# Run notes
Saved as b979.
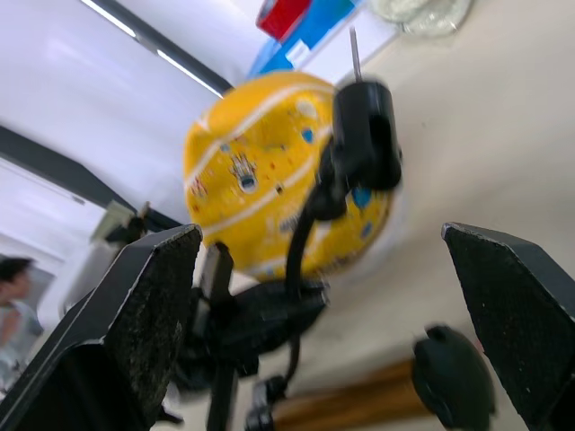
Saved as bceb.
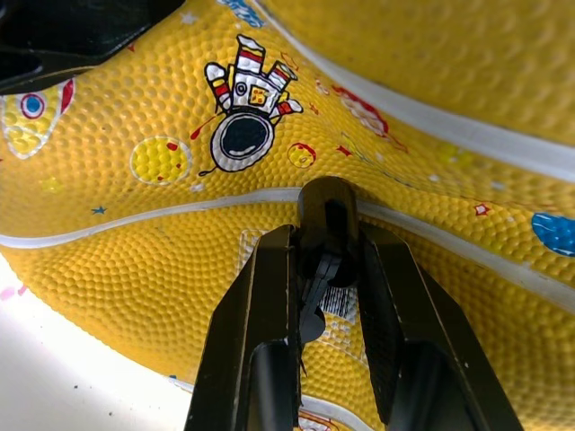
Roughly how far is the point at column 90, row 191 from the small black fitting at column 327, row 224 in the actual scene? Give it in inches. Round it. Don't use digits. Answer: Two inches.
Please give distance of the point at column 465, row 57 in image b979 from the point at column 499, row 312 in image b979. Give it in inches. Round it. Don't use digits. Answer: Twelve inches.
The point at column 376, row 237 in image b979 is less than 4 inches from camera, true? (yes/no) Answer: No.
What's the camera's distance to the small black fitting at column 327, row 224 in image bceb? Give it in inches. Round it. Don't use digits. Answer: Three inches.
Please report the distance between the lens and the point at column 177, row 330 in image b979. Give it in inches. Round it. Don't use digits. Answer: Three inches.
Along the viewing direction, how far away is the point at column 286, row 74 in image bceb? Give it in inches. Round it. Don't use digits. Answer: Three inches.
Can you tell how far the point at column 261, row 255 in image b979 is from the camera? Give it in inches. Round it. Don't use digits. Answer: Eleven inches.
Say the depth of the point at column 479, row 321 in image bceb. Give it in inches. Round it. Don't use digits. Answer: Three inches.
